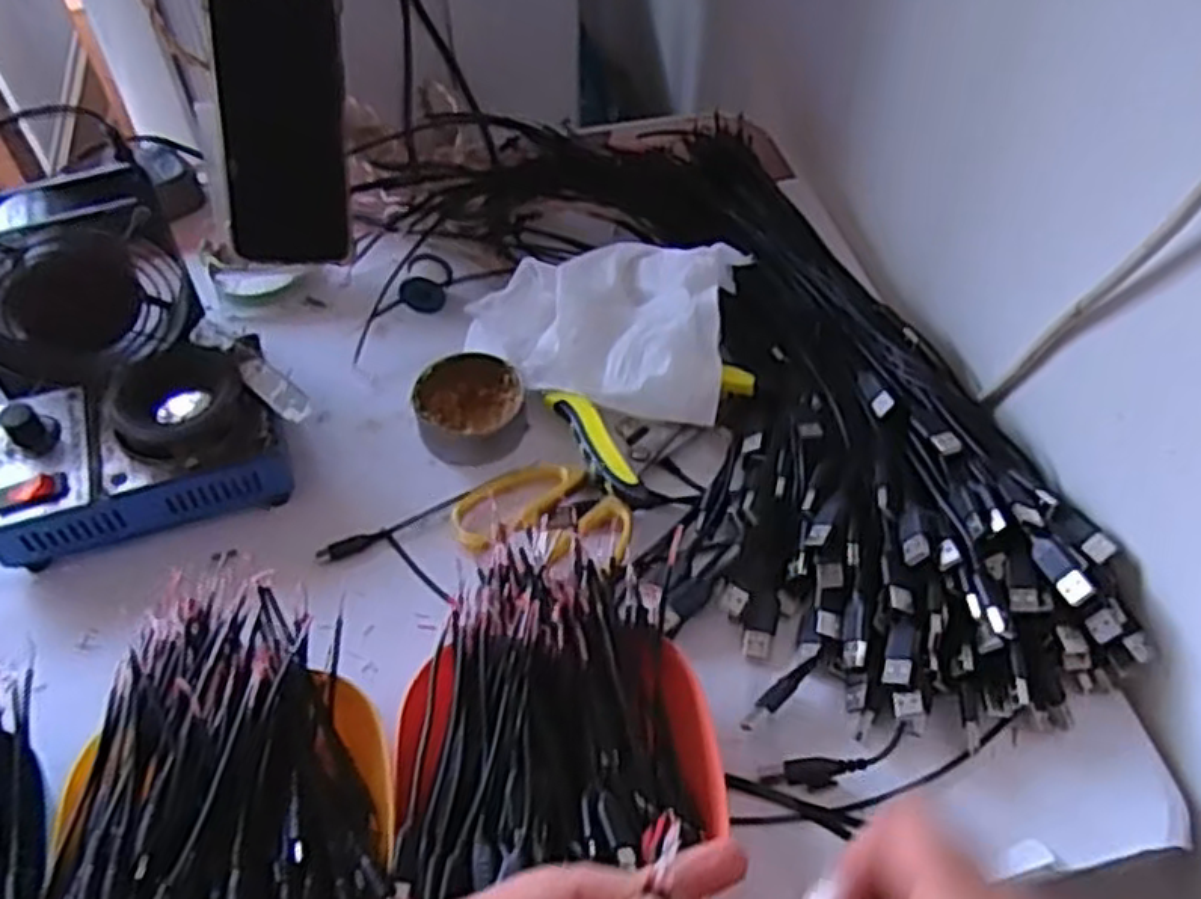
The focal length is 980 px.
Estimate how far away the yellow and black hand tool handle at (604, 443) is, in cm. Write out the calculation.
Endpoints: (559, 390), (644, 506)
True size ≈ 8.1 cm
Size in the image = √((644 − 559)² + (506 − 390)²) = 144 px
Distance from the camera = focal length × true size / size in the image = 980 × 8.1 / 144 = 55.1 cm
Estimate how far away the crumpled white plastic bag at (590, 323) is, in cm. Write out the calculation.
Endpoints: (465, 337), (720, 337)
True size ≈ 14.9 cm
Size in the image = 720 − 465 = 255 px
Distance from the camera = focal length × true size / size in the image = 980 × 14.9 / 255 = 57.3 cm
